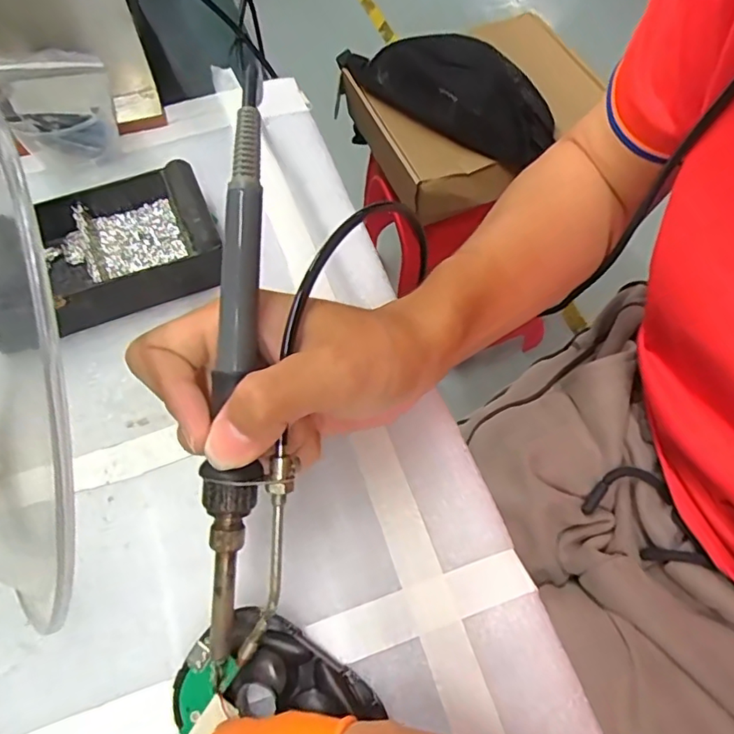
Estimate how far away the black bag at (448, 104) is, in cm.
76.2
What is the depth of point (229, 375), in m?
0.195
